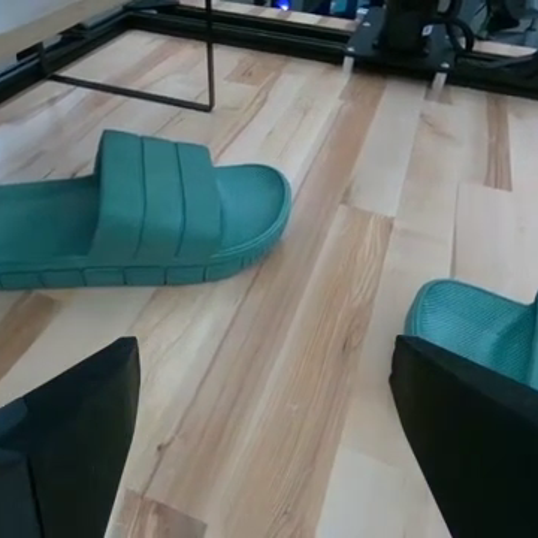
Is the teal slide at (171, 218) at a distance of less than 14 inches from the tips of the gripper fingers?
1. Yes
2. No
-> 1
